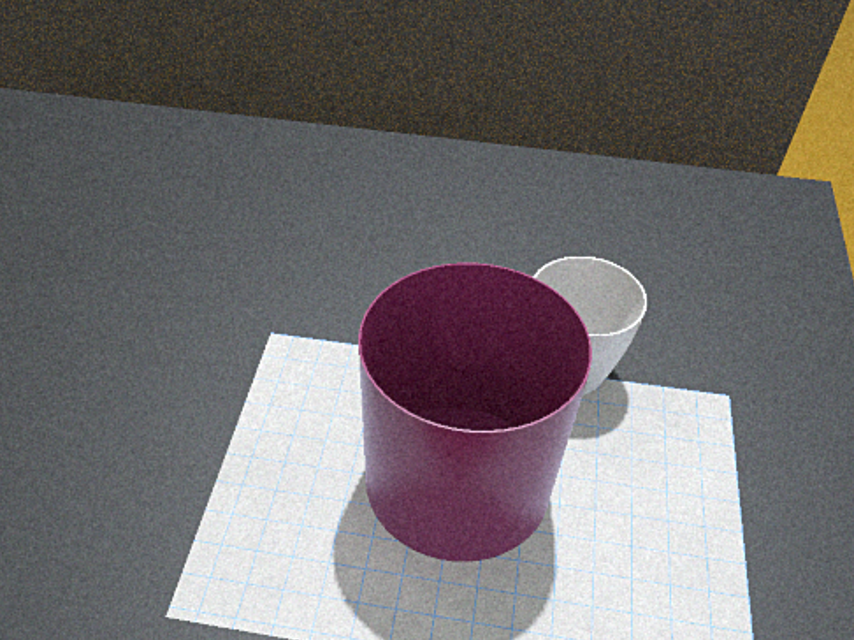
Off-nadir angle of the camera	45°
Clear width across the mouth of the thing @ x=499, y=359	11.0 cm
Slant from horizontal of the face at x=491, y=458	89°
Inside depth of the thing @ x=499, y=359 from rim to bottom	11.6 cm
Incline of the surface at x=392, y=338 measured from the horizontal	89°
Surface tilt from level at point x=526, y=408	89°
